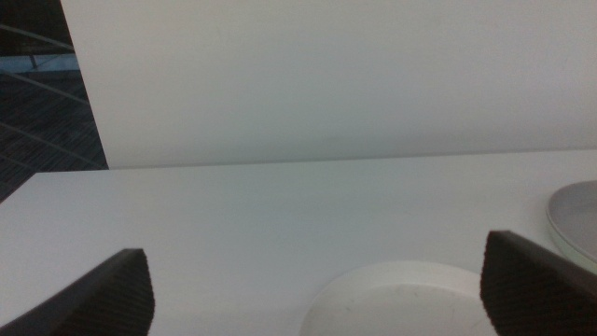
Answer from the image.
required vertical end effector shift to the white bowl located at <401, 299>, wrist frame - Down 6.1 inches
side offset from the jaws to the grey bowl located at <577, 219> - Right 11.4 inches
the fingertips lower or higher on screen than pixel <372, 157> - Lower
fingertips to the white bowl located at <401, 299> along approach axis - 7.5 inches
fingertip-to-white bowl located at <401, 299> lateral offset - Right 3.2 inches
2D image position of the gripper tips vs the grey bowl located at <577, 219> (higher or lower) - Lower
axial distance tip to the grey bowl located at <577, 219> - 11.6 inches
